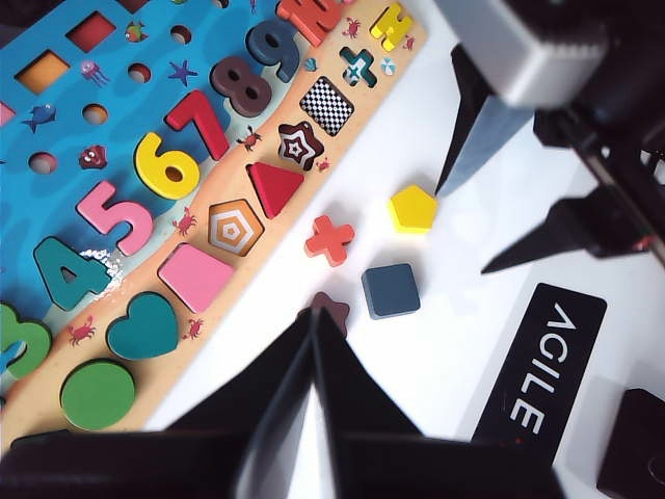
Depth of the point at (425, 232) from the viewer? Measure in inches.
14.6 in
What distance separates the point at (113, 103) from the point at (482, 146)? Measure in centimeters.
22.0 cm
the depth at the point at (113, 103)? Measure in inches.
11.4 in
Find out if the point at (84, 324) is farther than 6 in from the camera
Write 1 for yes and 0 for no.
1
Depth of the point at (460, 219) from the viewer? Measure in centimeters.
38.6 cm
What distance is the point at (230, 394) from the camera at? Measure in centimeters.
7.5 cm
